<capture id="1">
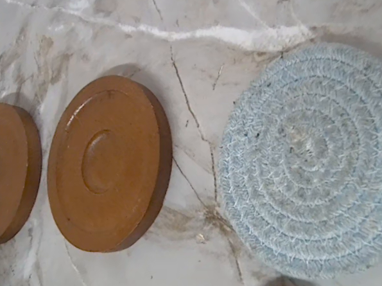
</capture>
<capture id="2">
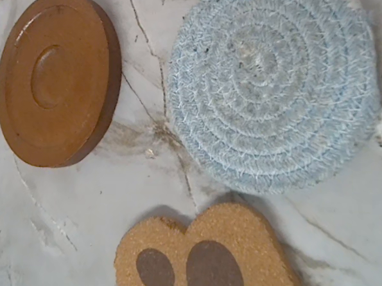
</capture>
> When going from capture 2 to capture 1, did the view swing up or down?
Up.
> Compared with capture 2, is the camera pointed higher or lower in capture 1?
Higher.
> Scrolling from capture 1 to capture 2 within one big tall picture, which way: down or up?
Down.
